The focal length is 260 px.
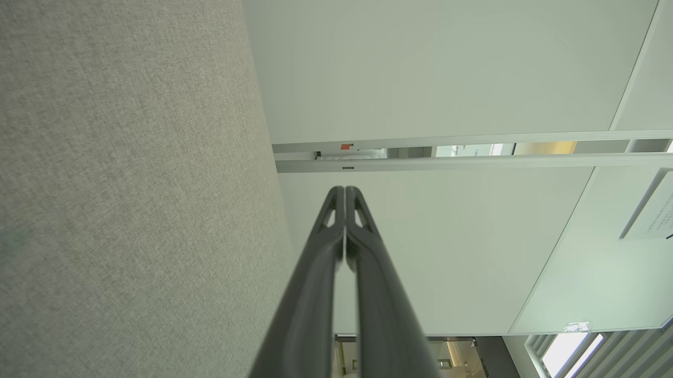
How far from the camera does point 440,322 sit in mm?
1090

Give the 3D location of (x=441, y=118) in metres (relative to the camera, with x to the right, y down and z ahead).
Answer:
(0.271, -0.157, 0.663)

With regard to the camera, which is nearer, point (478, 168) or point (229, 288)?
point (229, 288)

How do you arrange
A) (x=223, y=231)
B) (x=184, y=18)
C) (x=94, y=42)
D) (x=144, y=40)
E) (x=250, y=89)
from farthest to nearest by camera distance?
(x=250, y=89) → (x=223, y=231) → (x=184, y=18) → (x=144, y=40) → (x=94, y=42)

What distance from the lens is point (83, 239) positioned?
13.2 cm

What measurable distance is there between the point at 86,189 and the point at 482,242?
0.98 metres

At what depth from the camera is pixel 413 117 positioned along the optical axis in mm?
674

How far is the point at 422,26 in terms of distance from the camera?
570 mm

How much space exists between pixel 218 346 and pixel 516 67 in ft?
2.54

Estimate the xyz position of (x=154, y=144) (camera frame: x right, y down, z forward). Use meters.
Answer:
(-0.130, -0.024, 0.179)

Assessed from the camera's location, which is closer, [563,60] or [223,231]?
[223,231]

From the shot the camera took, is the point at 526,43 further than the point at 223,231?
Yes

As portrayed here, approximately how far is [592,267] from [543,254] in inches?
8.63

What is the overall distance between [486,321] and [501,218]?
557mm

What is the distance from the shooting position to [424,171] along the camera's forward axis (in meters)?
0.76

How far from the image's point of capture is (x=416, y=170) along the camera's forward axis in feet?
2.49

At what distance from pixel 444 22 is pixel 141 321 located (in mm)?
699

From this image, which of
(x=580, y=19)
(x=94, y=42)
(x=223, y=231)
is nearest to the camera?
(x=94, y=42)

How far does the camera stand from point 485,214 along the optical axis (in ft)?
2.65

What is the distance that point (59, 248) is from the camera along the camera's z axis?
12.0 cm

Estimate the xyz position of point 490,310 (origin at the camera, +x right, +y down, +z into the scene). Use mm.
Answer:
(627, 543, 1023)

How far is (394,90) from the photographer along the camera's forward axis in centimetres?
64.9

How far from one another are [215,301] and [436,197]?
2.287ft
